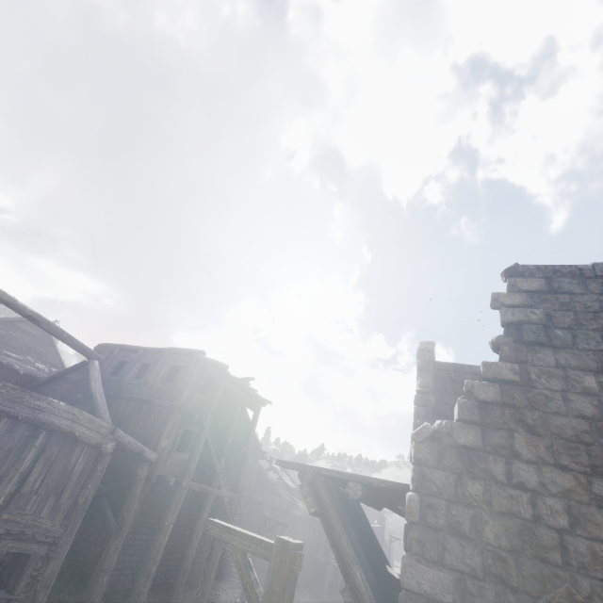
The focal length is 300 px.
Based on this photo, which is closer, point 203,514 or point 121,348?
point 203,514

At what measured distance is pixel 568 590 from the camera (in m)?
3.87

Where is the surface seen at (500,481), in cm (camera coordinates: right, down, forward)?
(311, 282, 471)

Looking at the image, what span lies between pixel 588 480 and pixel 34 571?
1387 cm

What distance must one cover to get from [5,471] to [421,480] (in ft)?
36.0

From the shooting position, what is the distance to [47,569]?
357 inches

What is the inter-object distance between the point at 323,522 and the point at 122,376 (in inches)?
615

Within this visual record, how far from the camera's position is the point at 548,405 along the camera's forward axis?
510 cm

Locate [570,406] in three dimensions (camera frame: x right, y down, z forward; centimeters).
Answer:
(447, 174, 501)

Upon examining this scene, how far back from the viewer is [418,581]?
432 centimetres

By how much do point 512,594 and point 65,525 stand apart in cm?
1212

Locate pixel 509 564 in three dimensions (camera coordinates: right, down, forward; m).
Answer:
(2.88, 3.65, 4.18)

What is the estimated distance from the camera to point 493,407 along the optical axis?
532 cm

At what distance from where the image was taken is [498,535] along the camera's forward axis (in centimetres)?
438

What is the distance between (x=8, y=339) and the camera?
74.8 ft

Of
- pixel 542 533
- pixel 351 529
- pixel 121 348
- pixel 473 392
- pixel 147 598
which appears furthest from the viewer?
pixel 121 348

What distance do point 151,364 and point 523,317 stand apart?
16935 millimetres

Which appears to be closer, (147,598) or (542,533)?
(542,533)

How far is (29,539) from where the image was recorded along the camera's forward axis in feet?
28.8

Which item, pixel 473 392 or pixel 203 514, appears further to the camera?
pixel 203 514

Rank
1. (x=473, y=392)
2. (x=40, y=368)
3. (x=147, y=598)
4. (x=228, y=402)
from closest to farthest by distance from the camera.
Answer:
(x=473, y=392) < (x=147, y=598) < (x=228, y=402) < (x=40, y=368)

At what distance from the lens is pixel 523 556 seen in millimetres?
4188

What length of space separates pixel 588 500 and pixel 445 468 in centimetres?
186
